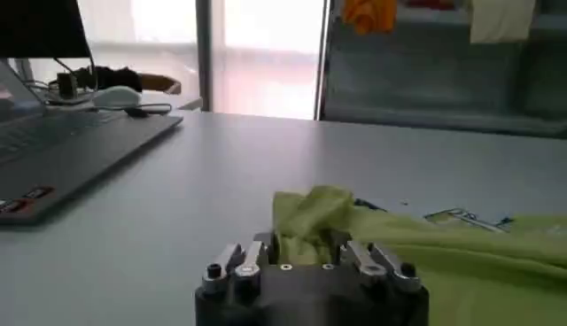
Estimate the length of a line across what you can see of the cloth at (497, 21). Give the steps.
Real span: about 19.1 cm
Edges: (472, 21), (531, 21)
Span in pixels = 531 - 472 = 59 px
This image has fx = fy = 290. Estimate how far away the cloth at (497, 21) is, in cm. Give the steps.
Depth = focal length * real span / span in pixels = 290 * 19.1 / 59 = 93.9 cm
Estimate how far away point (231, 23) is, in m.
1.647
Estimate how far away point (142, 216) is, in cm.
25.0
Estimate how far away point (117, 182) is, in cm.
30.8
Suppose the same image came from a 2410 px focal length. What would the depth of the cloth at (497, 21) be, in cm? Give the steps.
Depth = focal length * real span / span in pixels = 2410 * 19.1 / 59 = 780.2 cm
